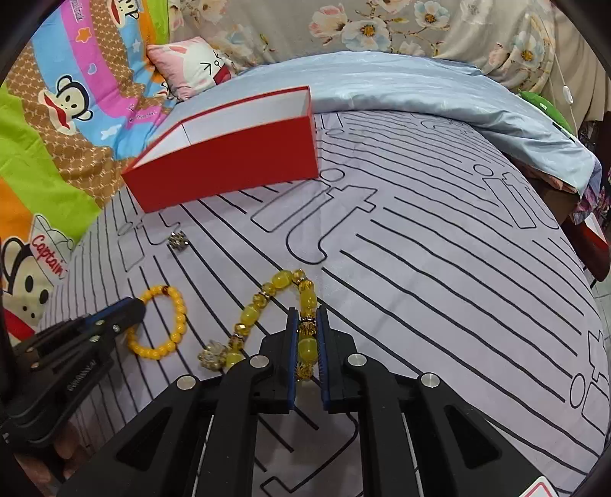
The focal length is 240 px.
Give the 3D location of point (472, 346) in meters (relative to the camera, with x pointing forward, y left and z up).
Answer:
(0.103, -0.095, -0.051)

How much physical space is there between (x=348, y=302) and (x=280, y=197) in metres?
0.121

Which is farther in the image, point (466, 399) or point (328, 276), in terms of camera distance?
point (328, 276)

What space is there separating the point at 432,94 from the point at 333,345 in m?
0.477

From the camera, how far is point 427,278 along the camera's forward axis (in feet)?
0.450

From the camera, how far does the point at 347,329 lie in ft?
0.421

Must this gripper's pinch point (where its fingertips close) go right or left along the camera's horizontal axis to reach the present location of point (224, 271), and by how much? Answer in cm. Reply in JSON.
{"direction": "left", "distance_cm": 6.3}

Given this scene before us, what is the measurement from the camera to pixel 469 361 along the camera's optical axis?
0.099m

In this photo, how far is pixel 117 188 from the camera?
37.9cm

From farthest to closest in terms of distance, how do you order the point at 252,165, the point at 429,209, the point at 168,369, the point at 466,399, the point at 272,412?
the point at 252,165, the point at 429,209, the point at 168,369, the point at 466,399, the point at 272,412

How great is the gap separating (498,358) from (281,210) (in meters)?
0.198

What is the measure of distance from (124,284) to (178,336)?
0.104 metres

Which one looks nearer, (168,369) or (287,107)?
(168,369)

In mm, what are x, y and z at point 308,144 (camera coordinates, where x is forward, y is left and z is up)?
(196, -1, 101)

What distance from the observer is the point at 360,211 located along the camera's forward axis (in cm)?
18.5

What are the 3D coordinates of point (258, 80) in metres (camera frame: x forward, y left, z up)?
(0.611, 0.161, 0.586)

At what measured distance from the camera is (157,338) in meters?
0.141

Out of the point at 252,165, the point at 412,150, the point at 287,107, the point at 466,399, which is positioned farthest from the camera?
the point at 287,107

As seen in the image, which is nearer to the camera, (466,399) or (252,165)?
(466,399)

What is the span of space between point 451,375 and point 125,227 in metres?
0.361

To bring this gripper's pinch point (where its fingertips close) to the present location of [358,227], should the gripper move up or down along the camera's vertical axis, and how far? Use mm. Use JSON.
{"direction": "up", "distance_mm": 59}

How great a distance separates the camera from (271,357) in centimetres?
8.3

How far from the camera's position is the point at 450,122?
0.299 m

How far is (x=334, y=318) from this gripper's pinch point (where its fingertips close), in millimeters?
16

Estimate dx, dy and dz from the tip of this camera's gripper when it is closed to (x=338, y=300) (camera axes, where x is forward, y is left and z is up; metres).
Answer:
(0.012, -0.018, 0.010)

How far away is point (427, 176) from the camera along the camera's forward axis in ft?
0.662

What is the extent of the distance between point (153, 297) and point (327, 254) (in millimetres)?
146
